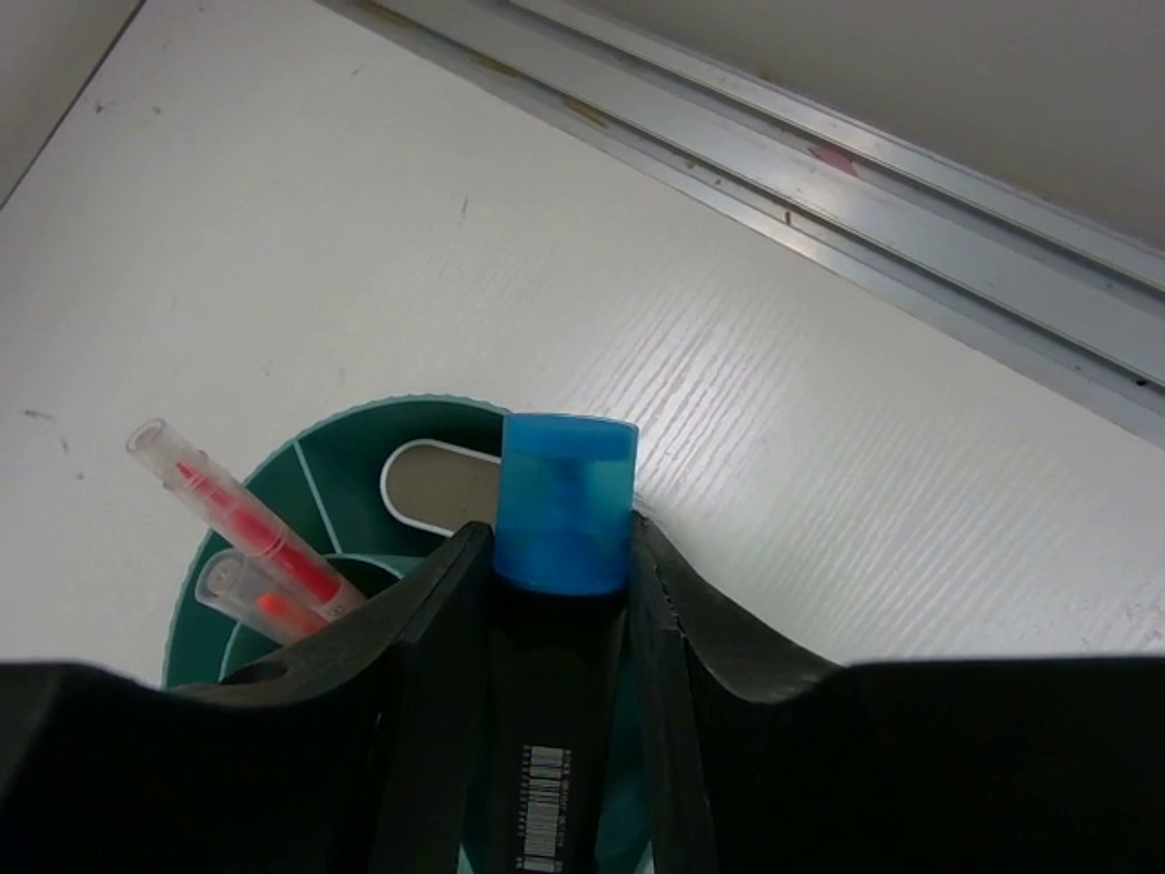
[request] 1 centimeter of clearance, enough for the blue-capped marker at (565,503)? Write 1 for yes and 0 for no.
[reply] 0
